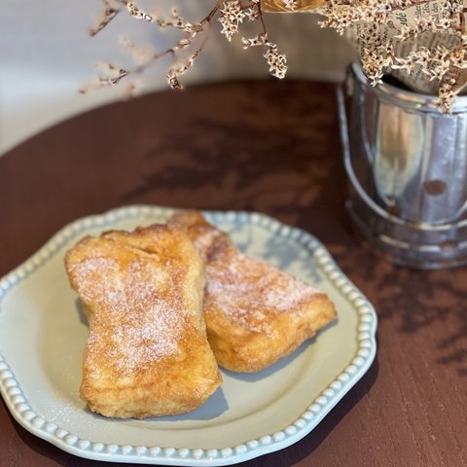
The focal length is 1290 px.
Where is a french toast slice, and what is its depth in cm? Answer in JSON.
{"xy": [143, 322], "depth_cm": 80.6}
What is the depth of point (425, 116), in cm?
84.4
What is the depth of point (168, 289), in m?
0.820
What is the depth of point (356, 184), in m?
0.926
